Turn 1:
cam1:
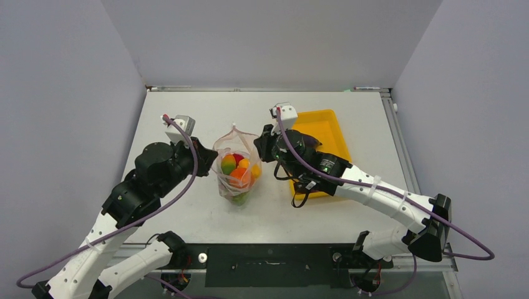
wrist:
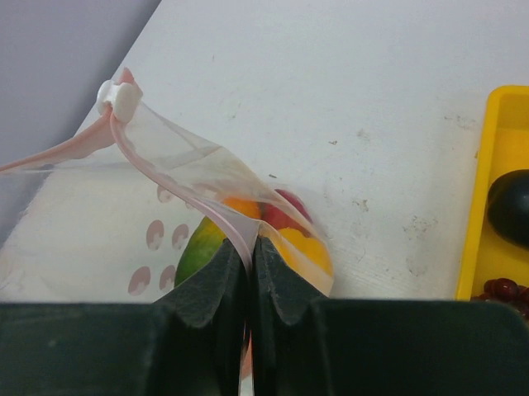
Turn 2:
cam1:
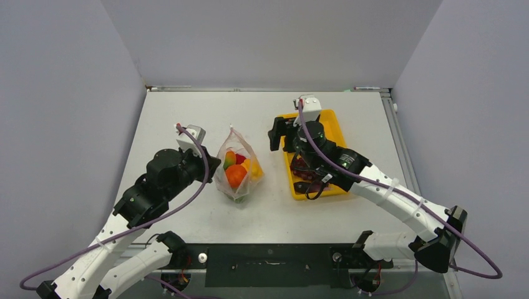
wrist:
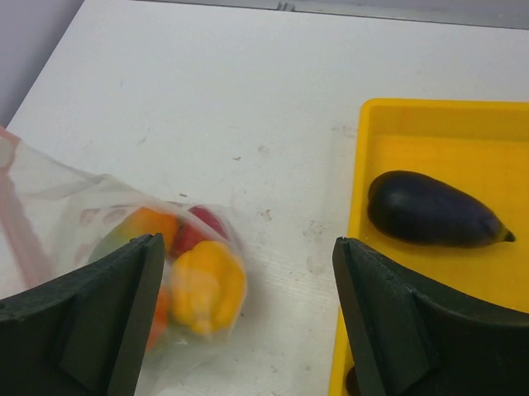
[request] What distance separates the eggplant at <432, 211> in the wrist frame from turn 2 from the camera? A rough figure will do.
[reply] 36 cm
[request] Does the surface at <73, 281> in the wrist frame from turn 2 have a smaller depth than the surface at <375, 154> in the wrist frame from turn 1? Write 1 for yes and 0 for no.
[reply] 1
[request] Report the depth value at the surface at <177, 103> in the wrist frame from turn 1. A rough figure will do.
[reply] 59 cm
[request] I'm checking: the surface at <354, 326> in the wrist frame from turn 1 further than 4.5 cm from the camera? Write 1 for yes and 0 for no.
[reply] 0
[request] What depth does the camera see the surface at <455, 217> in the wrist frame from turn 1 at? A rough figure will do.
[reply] 40 cm
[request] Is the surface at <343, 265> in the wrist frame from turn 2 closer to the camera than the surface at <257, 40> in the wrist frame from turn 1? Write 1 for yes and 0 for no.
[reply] 1
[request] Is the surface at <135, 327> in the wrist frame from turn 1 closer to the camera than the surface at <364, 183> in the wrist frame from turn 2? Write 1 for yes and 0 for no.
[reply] 1
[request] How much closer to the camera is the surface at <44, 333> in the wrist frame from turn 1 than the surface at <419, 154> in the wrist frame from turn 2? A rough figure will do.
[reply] 43 cm
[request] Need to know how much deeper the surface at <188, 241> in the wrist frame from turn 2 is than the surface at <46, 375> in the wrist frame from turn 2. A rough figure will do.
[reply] 31 cm
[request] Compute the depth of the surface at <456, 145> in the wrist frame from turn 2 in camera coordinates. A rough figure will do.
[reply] 45 cm
